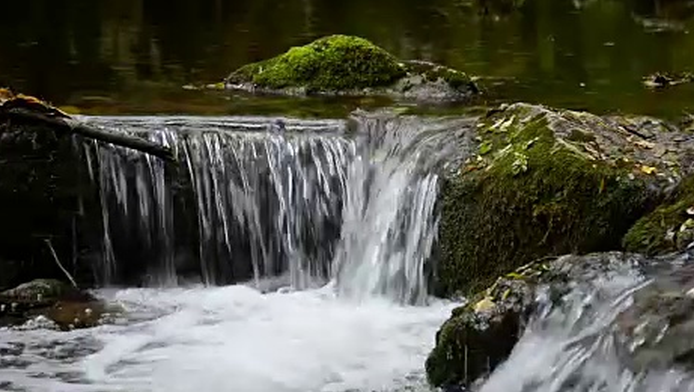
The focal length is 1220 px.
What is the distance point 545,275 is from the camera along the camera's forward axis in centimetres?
663

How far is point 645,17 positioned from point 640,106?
757 cm

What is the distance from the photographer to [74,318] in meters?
8.19

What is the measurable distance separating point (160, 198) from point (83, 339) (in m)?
1.67

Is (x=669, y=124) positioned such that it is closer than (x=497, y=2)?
Yes

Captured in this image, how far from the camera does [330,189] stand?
30.3 ft

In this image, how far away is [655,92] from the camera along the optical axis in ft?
38.3

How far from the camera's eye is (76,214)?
8946 millimetres

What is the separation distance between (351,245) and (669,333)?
366 cm

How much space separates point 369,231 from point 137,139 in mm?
1823

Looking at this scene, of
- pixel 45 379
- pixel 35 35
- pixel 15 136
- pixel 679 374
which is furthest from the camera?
pixel 35 35

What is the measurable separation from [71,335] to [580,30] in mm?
10189

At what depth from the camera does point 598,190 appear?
25.0 ft

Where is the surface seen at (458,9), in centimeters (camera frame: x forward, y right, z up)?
(1911, 175, 293)

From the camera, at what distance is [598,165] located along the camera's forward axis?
7.75m

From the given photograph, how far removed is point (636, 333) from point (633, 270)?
0.75 metres

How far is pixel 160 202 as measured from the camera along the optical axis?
9156 mm

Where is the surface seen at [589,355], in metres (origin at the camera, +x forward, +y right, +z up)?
(6.01, 1.19, -0.78)

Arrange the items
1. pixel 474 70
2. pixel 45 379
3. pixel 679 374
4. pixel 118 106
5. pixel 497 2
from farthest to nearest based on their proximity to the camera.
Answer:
pixel 497 2
pixel 474 70
pixel 118 106
pixel 45 379
pixel 679 374

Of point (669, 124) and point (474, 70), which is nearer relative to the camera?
point (669, 124)

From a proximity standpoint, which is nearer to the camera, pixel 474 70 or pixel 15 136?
pixel 15 136

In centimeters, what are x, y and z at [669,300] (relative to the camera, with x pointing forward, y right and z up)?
(594, 157, -51)

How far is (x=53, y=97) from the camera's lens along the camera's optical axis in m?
11.5
